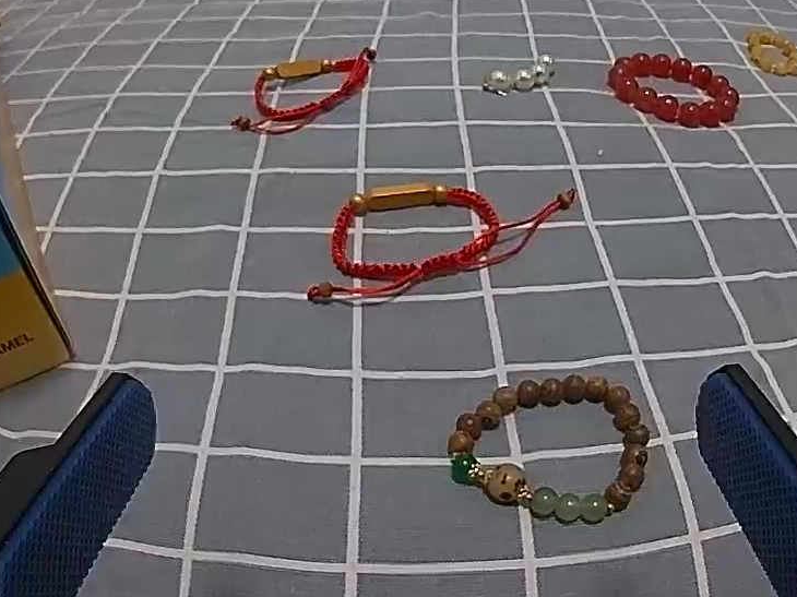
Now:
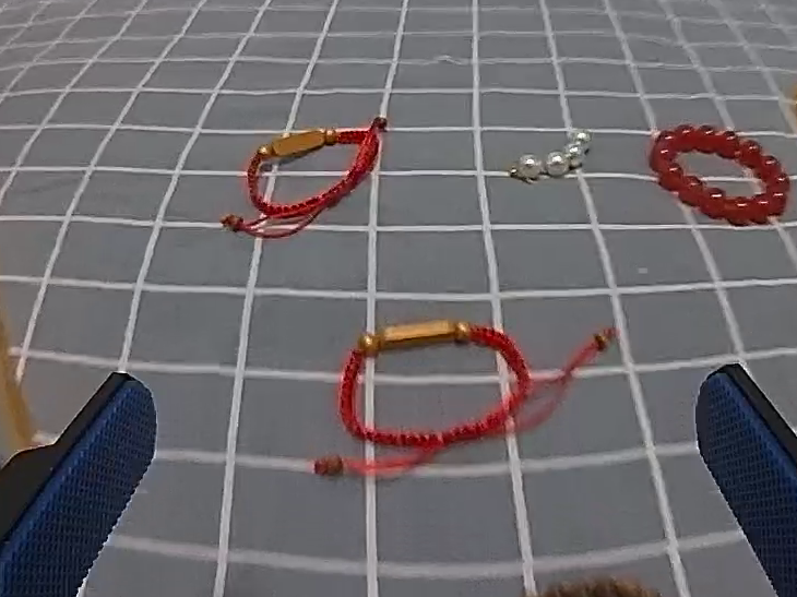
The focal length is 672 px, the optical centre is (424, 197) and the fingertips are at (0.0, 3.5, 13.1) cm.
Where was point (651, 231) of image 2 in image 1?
[609, 128]
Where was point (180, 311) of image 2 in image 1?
[193, 189]
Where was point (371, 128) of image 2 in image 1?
[362, 56]
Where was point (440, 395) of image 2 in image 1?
[421, 241]
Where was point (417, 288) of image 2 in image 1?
[401, 165]
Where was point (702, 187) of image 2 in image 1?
[656, 97]
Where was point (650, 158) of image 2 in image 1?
[608, 78]
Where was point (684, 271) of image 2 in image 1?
[639, 154]
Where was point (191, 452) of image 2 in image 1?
[198, 290]
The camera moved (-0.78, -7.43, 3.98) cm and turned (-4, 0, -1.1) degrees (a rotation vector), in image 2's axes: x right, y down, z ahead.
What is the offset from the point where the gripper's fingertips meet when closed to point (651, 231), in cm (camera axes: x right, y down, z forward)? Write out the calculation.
Same point in image 1: (609, 128)
Lens distortion: small
Corrected for the turn = (609, 128) rotated by (4, 0, 1.1) degrees = (613, 84)
Disparity in y = 84 - 231 = -147 px
Pixels from centre = 84 - 197 = -113 px
Depth = (focal length * move down - pixels from centre * move ahead) / disparity = (672 * (-7.43) - (-113) * 3.98) / (-147) = (-4992.96 - (-449.74)) / (-147) = -4543.22 / (-147) = 30.9 cm
Right of the camera ~ 10.9 cm
Down from the camera ~ 1.7 cm
Offset = (right, down, depth) - fingertips = (10.9, 1.7, 30.9) - (0.0, 3.5, 13.1) = (10.9, -1.8, 17.8) cm
Is that point where the fingertips would close? no
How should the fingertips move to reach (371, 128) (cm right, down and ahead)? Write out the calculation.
Same point in image 1: (362, 56)
Lens distortion: small
Corrected for the turn = (362, 56) rotated by (4, 0, 1.1) degrees = (364, 5)
Disparity in y = 5 - 128 = -123 px
Pixels from centre = 5 - 197 = -192 px
Depth = (focal length * move down - pixels from centre * move ahead) / disparity = (672 * (-7.43) - (-192) * 3.98) / (-123) = (-4992.96 - (-764.16)) / (-123) = -4228.8 / (-123) = 34.4 cm
Right of the camera = (x - centre x) * depth / focal length = (371 - 424) * 34.4 / 672 = -2.7 cm
Down from the camera = (y - centre y) * depth / focal length = (128 - 197) * 34.4 / 672 = -3.5 cm
Offset = (right, down, depth) - fingertips = (-2.7, -3.5, 34.4) - (0.0, 3.5, 13.1) = (-2.7, -7.0, 21.3) cm
Is that point where the fingertips would close? no
